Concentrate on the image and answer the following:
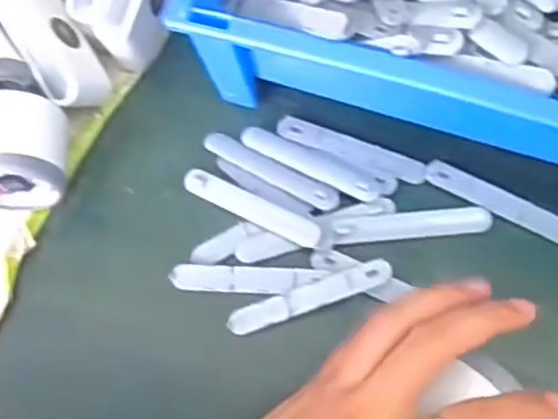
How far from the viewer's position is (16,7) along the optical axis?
1.545 feet

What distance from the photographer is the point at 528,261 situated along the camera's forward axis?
0.420 metres

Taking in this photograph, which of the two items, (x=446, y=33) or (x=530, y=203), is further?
(x=530, y=203)

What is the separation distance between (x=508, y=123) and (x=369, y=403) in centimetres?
19.6

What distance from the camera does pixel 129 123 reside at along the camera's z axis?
1.628 feet

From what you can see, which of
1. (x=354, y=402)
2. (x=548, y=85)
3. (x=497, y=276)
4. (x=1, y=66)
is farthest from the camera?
(x=1, y=66)

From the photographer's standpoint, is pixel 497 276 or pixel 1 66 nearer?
pixel 497 276

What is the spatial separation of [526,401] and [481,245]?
12.4 centimetres

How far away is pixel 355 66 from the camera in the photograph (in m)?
0.396

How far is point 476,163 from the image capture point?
1.477 feet

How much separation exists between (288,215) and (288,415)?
0.450 feet

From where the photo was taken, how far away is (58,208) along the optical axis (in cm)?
47.5

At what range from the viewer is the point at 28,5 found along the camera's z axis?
0.472 meters

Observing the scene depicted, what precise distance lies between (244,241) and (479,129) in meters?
0.153

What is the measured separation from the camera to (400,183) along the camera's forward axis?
0.448 meters

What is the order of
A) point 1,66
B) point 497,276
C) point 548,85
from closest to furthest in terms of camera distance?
point 548,85 → point 497,276 → point 1,66

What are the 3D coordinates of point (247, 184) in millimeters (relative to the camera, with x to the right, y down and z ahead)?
(-18, -14, 458)

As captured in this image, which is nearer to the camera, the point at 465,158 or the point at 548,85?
the point at 548,85

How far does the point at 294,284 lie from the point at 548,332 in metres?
0.144

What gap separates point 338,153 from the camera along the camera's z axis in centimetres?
46.0

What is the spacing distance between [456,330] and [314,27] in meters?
0.176

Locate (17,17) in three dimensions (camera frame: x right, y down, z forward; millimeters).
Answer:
(-154, -113, 473)

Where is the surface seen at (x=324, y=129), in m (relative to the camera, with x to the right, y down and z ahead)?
(0.028, -0.049, 0.470)
